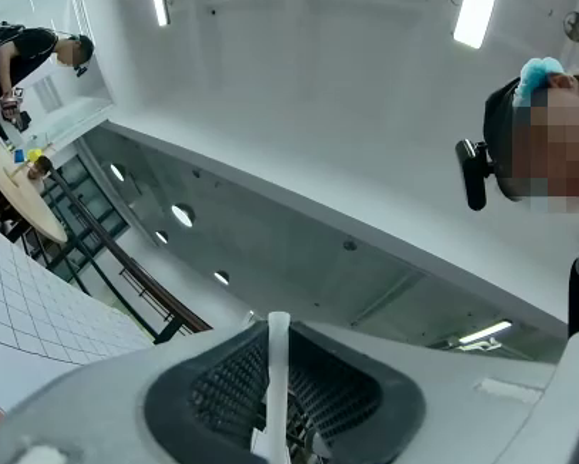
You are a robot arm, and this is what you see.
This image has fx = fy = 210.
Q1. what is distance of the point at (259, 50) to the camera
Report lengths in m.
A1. I'd estimate 2.281 m.

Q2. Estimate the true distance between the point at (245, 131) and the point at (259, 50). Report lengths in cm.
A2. ~125.8 cm

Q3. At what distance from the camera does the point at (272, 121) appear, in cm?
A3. Roughly 242.4 cm from the viewpoint.

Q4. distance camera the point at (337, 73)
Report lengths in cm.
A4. That's 211.4 cm.

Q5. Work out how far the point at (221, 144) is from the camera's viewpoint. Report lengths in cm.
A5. Its depth is about 209.2 cm.

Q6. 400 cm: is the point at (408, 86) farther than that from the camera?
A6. no

